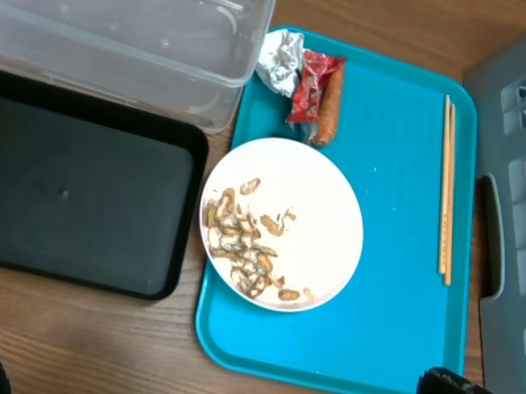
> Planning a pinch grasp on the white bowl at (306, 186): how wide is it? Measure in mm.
185 millimetres.
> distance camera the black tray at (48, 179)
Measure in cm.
44.1 centimetres.
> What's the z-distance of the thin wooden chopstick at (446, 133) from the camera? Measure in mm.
547 millimetres.
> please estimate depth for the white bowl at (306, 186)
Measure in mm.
477 millimetres.
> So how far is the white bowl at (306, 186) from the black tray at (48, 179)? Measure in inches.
10.9 inches.
